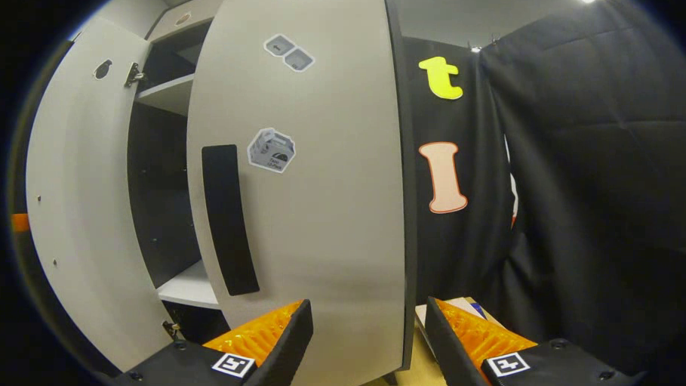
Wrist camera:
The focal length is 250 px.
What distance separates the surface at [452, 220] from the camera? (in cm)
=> Depth: 86.2 centimeters.
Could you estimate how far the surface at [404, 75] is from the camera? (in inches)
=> It's roughly 11.5 inches from the lens.
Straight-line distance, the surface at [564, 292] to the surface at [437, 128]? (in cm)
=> It's about 87.3 centimeters.
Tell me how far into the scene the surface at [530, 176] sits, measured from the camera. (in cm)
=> Looks like 70.7 centimeters.
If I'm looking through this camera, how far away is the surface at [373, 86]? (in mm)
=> 280 millimeters.
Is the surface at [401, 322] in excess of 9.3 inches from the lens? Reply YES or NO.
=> YES
